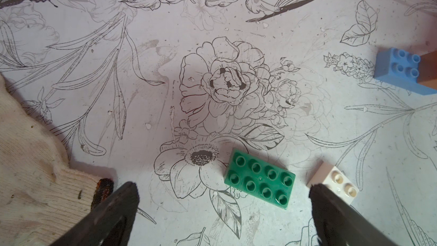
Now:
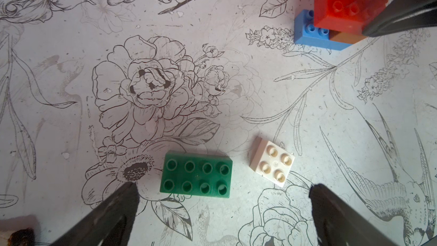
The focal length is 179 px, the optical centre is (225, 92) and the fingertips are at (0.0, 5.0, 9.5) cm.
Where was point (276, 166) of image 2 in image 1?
[338, 194]
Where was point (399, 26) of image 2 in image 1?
out of view
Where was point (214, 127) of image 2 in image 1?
[278, 138]
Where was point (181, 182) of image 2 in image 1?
[246, 180]
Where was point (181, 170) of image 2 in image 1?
[248, 169]
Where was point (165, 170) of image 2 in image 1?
[232, 164]
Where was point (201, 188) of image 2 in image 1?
[263, 192]
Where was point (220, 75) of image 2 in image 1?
[293, 89]
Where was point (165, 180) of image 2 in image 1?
[232, 173]
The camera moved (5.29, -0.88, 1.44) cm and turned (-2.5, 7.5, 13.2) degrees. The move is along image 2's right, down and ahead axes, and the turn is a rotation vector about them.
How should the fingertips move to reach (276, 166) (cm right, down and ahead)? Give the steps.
In image 1: (338, 194)
Lens distortion: small
Corrected for the turn = (338, 194) rotated by (2.5, -7.5, -13.2) degrees = (323, 154)
Parallax in x = 323 - 276 = 47 px
Pixels from centre = 323 - 225 = 98 px
Depth = (focal length * move right - pixels from centre * move ahead) / parallax = (179 * 5.29 - 98 * 1.44) / 47 = (946.91 - 141.12) / 47 = 805.79 / 47 = 17.1 cm
Right of the camera: about 4.9 cm
Down from the camera: about 6.6 cm
Offset = (right, down, depth) - fingertips = (4.9, 6.6, 17.1) - (0.0, 5.0, 9.5) = (4.9, 1.6, 7.6) cm
Between the fingers? no
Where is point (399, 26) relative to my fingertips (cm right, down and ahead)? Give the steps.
In image 1: out of view, so can't triangulate
Depth: about 15.8 cm
Right of the camera: about 15.4 cm
Down from the camera: about -5.5 cm
Offset = (right, down, depth) - fingertips = (15.4, -5.5, 15.8) - (0.0, 5.0, 9.5) = (15.4, -10.5, 6.3) cm
Between the fingers? no
